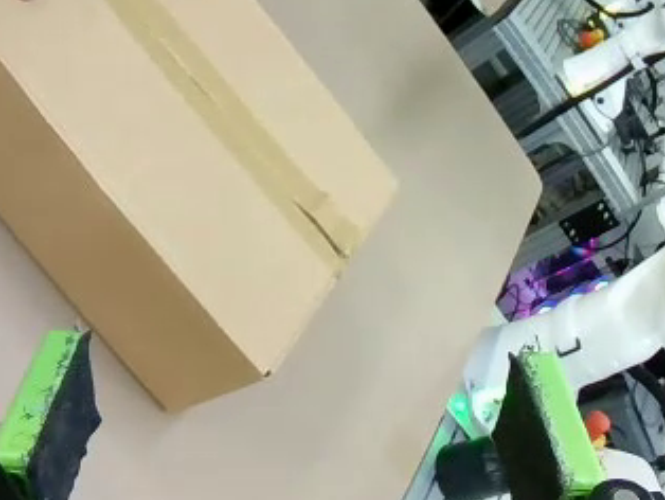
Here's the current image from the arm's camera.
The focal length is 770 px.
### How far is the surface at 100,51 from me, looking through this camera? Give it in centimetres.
approximately 44.7 cm

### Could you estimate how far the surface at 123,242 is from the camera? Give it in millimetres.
approximately 431 mm

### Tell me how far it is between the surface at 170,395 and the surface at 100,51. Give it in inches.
approximately 9.0 in

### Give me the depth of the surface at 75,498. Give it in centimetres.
approximately 43.9 cm

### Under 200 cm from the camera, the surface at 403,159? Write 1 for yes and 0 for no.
1

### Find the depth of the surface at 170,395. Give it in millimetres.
approximately 497 mm

